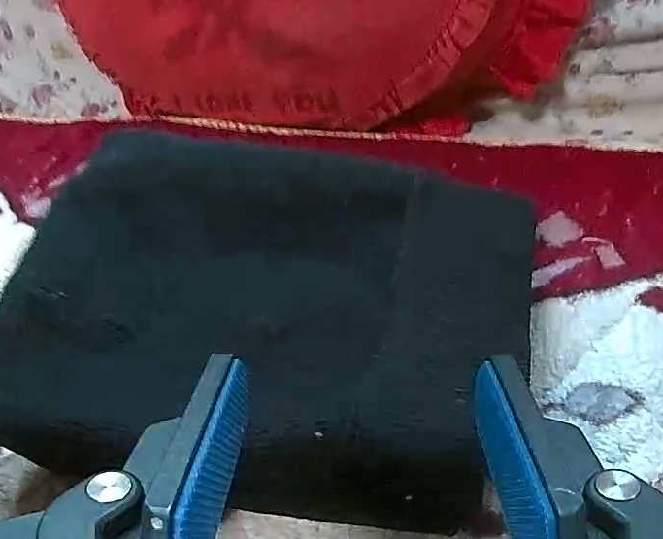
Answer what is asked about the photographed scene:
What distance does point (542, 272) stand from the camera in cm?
25.1

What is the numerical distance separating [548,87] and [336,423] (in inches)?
12.45

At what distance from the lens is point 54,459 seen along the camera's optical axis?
7.96 inches

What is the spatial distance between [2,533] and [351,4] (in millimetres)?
326

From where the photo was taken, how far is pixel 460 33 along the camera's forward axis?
32.8 centimetres

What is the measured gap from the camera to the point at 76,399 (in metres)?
0.196

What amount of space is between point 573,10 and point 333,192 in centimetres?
22.5

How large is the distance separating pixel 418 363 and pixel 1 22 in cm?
61.0

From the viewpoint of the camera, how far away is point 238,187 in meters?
0.237

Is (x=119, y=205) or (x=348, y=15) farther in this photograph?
(x=348, y=15)

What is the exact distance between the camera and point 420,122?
0.397 meters

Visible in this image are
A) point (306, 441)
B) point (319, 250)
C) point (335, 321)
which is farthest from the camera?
point (319, 250)

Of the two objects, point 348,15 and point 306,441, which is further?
point 348,15

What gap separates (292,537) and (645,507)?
153mm

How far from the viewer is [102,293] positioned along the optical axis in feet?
0.721

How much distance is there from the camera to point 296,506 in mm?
192

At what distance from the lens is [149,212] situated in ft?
0.784

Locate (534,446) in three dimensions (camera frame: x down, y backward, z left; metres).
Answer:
(0.029, -0.089, -0.032)

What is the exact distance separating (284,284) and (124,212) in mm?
78

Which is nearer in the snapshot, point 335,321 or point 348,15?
point 335,321

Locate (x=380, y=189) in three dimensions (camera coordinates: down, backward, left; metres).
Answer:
(-0.030, -0.228, -0.019)

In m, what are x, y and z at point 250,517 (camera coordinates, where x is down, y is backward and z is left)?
(0.091, -0.207, 0.030)

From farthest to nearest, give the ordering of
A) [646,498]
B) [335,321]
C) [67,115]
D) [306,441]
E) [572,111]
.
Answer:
[67,115] > [572,111] > [335,321] > [306,441] > [646,498]
